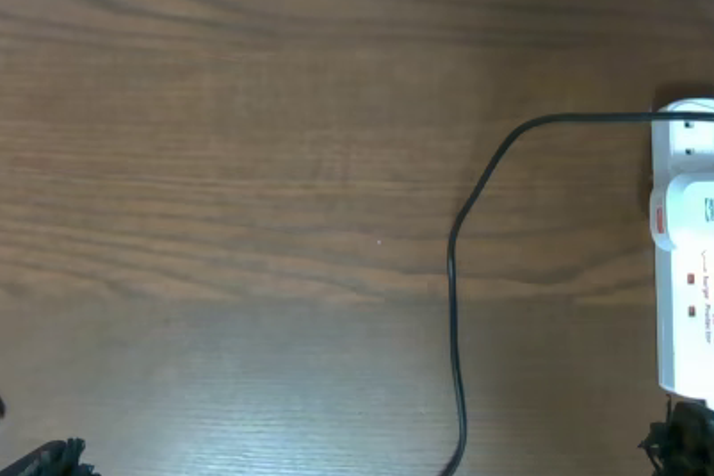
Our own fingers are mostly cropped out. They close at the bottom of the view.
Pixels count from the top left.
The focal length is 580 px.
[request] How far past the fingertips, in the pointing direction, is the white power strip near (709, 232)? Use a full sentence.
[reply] The along-axis distance from the fingertips to the white power strip near (709, 232) works out to 27cm.
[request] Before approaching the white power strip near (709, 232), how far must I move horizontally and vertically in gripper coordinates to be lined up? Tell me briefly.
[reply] It's 23cm right and 6cm down.
